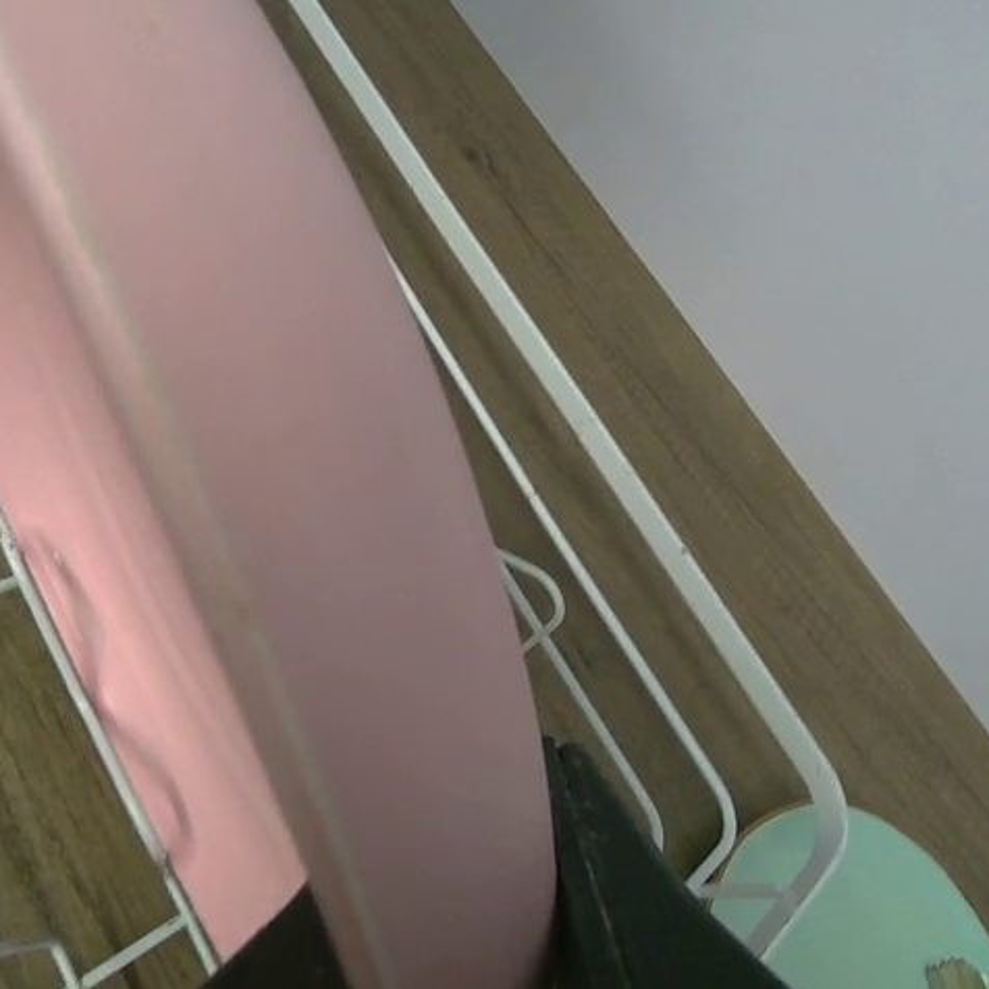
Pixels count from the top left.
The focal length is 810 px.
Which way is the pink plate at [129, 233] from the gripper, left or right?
Left, that's it.
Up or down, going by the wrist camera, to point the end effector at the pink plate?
Go up to aim at the pink plate.
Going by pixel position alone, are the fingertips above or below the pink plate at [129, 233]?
The fingertips appear below the pink plate at [129, 233] in the photo.
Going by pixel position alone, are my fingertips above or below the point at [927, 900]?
In the picture, the fingertips are above the point at [927, 900].
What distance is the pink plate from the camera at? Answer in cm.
5.0cm or so.
